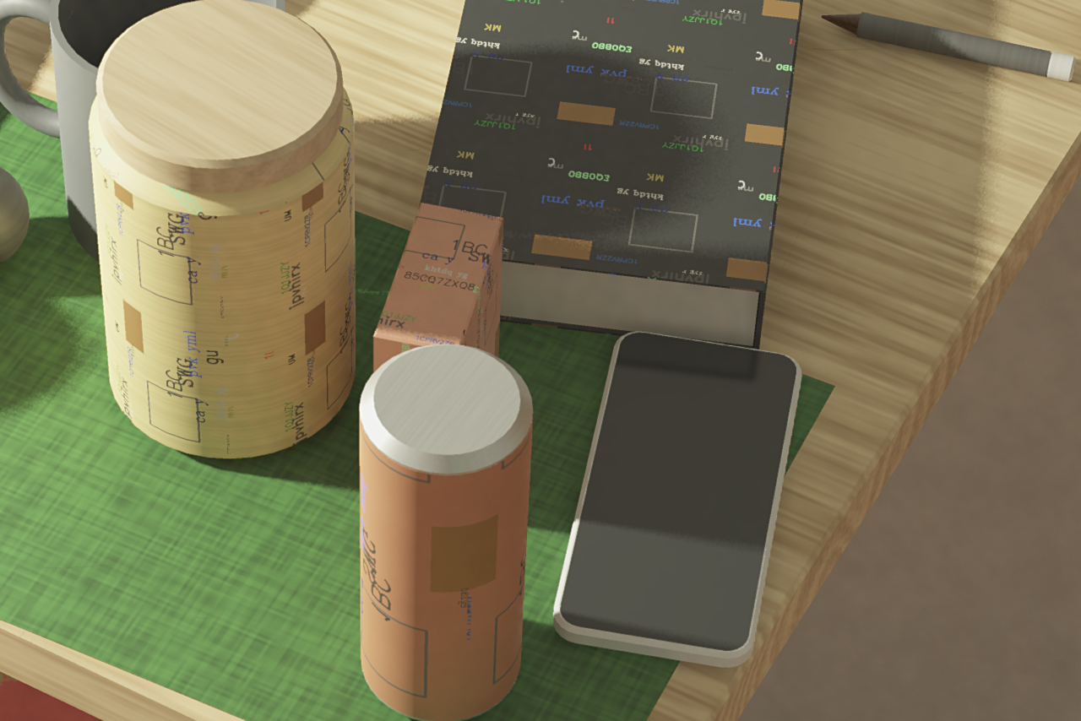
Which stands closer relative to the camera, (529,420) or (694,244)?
(529,420)

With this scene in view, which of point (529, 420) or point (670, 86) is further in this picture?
point (670, 86)

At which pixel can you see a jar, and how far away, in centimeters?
(225, 227), 114.8 centimeters

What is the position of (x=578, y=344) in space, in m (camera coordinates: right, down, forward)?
(0.014, -0.006, 1.282)

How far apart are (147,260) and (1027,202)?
35.9cm

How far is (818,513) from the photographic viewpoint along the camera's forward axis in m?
1.23

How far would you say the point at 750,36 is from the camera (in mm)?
1349

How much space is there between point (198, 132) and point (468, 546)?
0.538 ft

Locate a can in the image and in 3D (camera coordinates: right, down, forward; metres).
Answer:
(443, 530), at (-0.030, 0.052, 1.088)

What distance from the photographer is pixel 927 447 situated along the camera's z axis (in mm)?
2026

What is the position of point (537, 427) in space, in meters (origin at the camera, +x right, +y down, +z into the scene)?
(-0.001, 0.024, 1.255)

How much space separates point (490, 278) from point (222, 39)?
12.2 cm

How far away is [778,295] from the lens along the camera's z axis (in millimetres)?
1303

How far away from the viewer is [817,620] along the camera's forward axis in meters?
2.18

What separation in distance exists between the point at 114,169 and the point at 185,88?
0.115ft

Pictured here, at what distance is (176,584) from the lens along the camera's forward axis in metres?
1.20

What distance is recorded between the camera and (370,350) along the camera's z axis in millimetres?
1277

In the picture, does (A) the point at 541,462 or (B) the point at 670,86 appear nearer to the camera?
(A) the point at 541,462

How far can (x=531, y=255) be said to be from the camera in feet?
4.16
